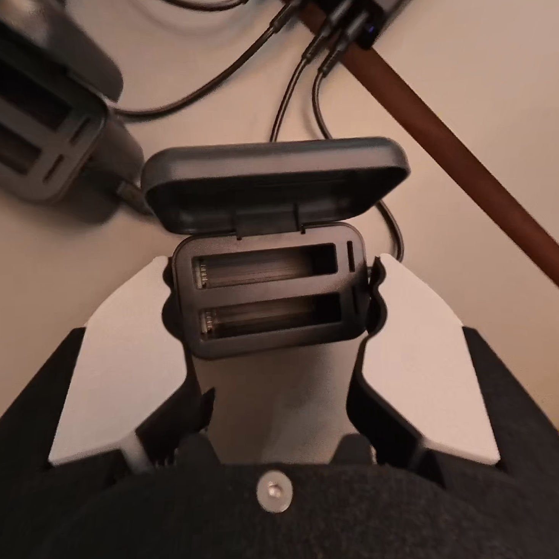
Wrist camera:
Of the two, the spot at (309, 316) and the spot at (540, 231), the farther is the spot at (540, 231).
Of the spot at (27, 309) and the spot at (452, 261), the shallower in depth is the spot at (27, 309).
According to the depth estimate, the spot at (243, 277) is 13 cm from the camera.
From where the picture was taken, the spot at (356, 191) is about 11 cm away.
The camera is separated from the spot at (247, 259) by 13 cm.
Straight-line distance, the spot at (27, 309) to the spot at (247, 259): 12 cm.
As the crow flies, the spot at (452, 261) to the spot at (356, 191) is 10 cm.
